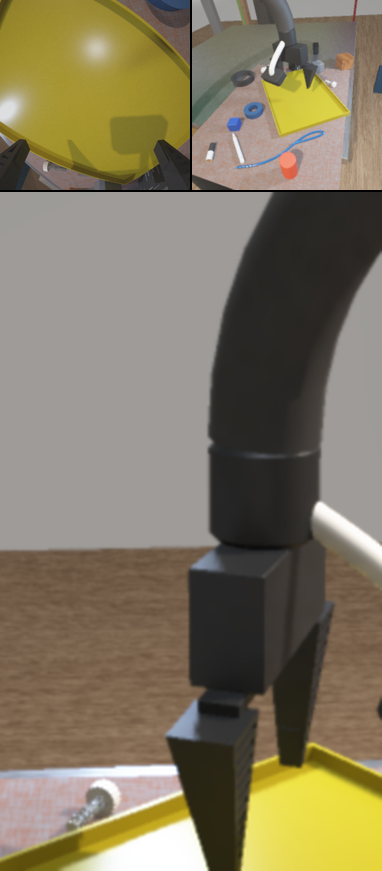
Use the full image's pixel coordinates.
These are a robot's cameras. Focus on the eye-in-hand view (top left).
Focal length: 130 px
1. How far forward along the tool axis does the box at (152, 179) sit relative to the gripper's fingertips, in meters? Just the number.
0.025
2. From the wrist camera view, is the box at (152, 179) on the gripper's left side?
no
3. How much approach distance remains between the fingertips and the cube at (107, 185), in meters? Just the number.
0.037
